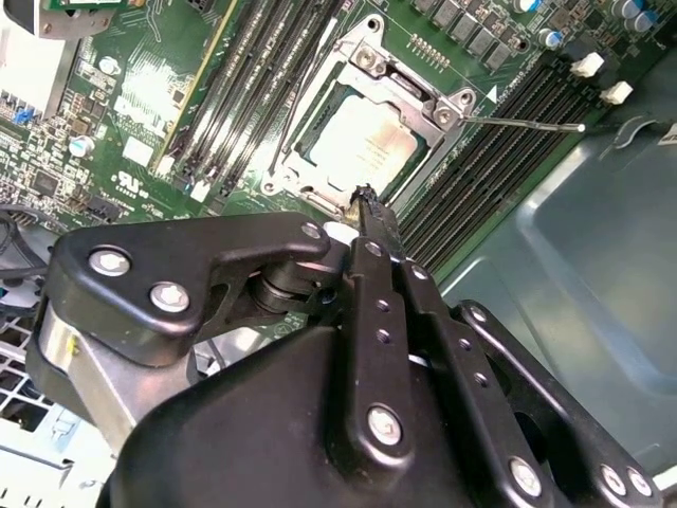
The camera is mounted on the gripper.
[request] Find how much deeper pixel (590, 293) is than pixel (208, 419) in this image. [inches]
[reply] 4.3 in
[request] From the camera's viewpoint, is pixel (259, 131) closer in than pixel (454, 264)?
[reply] yes
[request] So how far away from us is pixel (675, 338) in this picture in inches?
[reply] 5.2 in
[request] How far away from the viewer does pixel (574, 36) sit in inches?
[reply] 7.4 in
